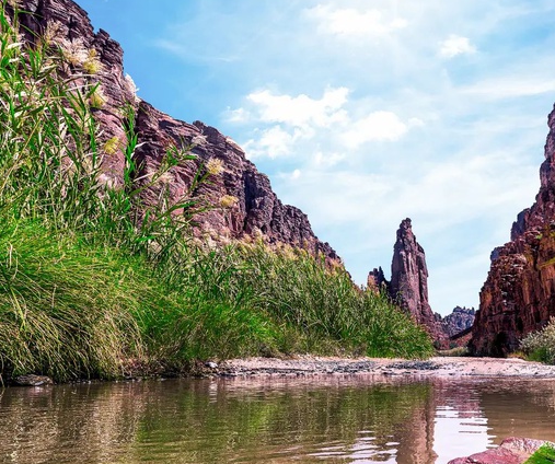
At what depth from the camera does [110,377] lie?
5.61 m

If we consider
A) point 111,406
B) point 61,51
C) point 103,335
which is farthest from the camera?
point 61,51

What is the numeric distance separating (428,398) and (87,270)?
132 inches

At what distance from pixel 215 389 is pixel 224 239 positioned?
20.2 feet

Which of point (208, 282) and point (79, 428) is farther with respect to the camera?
point (208, 282)

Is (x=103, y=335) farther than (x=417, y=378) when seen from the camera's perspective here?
No

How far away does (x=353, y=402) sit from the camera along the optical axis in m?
3.69

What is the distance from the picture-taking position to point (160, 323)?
21.4 feet

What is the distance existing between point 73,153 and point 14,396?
3.39m

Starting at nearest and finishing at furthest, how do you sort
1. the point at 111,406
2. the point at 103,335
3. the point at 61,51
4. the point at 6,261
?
1. the point at 111,406
2. the point at 6,261
3. the point at 103,335
4. the point at 61,51

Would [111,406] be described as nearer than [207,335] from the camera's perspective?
Yes

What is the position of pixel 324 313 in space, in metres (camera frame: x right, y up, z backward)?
(1.22, -2.11, -12.76)

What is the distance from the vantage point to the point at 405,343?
48.7 feet

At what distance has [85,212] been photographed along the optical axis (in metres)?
6.43

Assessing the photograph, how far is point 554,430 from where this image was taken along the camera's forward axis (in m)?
2.26

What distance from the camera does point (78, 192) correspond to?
628 cm

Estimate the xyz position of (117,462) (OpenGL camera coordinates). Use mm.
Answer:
(-557, -808, -1768)

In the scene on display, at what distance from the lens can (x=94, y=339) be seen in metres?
5.24

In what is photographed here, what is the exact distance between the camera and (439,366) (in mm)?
9574

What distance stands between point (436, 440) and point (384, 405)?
1.38m

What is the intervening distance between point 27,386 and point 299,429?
3.22 metres

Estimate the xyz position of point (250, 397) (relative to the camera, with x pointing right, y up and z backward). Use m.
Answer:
(-0.22, -1.34, -4.00)

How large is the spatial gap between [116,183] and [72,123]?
2.28 m
